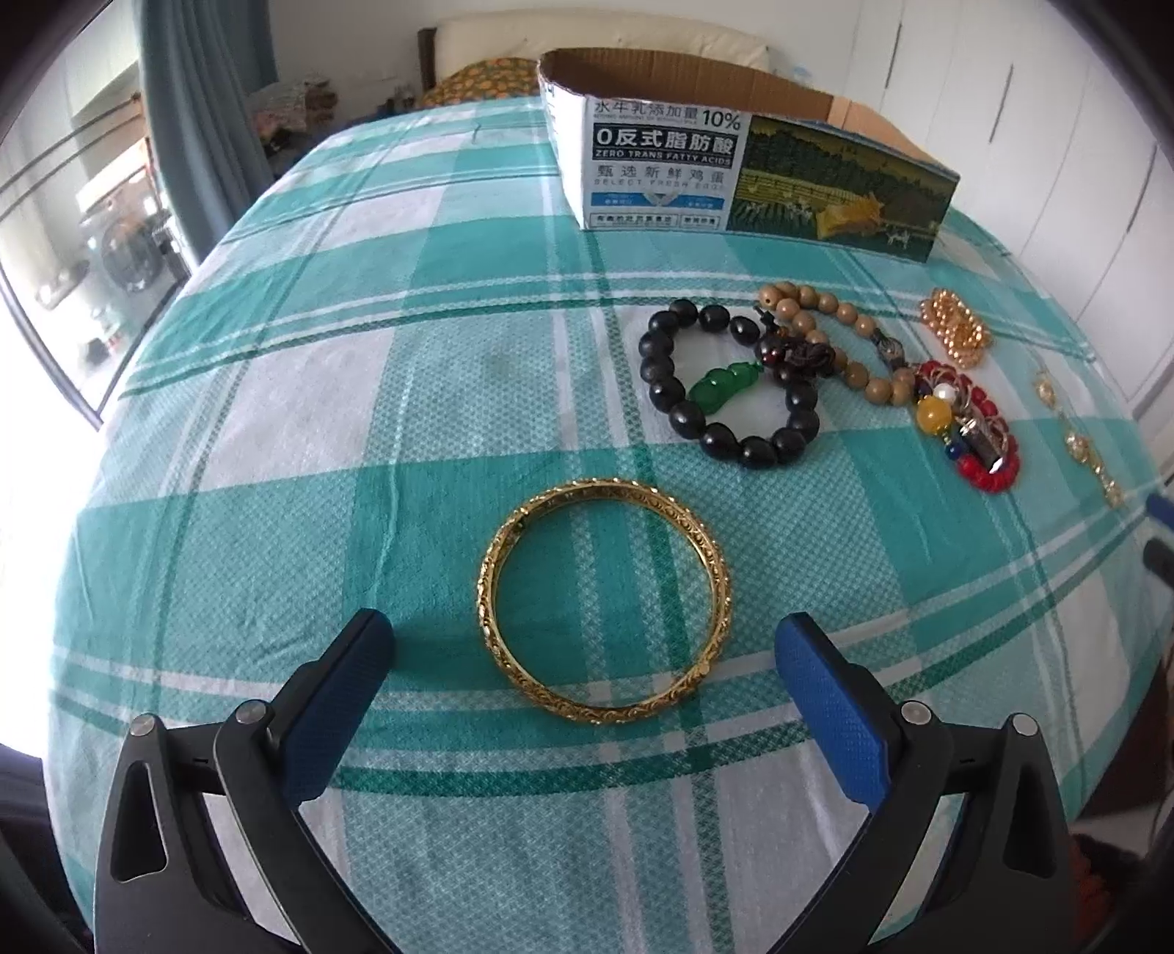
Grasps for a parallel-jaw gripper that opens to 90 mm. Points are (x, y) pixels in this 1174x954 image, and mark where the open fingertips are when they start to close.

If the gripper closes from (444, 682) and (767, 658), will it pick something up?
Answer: No

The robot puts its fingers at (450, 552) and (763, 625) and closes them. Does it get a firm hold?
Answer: Yes

